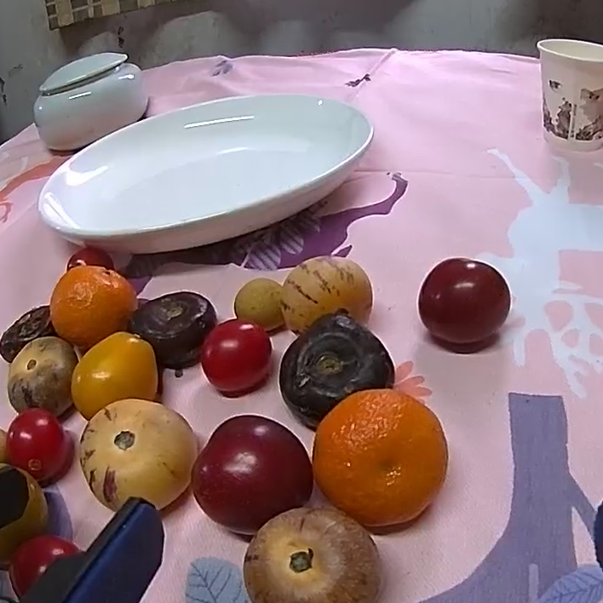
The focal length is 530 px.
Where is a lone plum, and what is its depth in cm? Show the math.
Pixel: (462, 303)
Edge pixels: (441, 347), (483, 262)
Apparent size = √((483 - 441)² + (347 - 262)²) = 95 px
Physical size ≈ 4.2 cm
Depth = focal length · physical size / apparent size = 530 · 4.2 / 95 = 23.4 cm
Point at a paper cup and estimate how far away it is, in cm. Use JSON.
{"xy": [577, 93], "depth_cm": 35.0}
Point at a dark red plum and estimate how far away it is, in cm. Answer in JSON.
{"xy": [250, 471], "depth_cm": 16.0}
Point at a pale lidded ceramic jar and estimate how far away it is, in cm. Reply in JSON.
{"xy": [89, 98], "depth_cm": 44.2}
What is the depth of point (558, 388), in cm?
21.5
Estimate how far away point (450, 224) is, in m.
0.312
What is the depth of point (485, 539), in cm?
17.1
